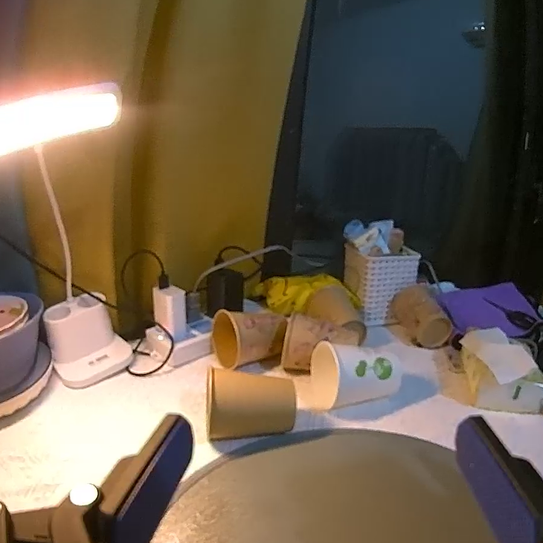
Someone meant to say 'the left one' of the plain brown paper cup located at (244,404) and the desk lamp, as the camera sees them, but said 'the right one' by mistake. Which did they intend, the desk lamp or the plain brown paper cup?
The desk lamp.
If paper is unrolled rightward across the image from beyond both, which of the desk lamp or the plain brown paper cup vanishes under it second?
The plain brown paper cup.
